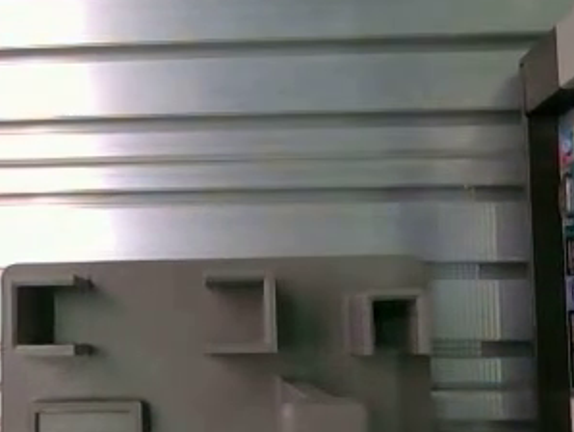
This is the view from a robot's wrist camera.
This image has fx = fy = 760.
From the lens, the point at 66,218 is about 393 mm away.
From the lens, the point at 183,134 is about 404 mm away.
From the lens, the point at 399,186 is about 408 mm away.
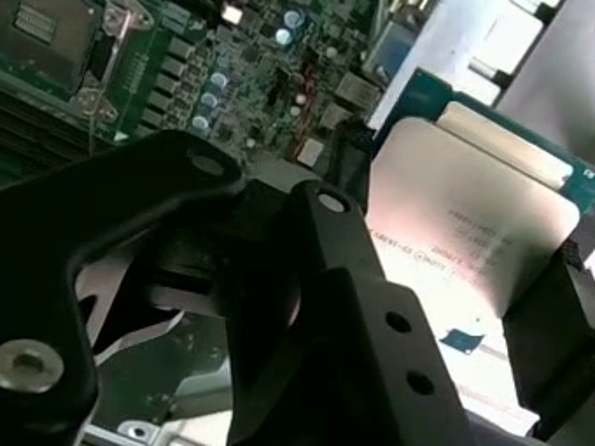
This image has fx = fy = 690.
From the lens, the cpu @ 478,207 is about 141 mm away.
From the lens, the point at 434,264 is about 145 mm away.
From the lens, the point at 436,289 is about 146 mm away.
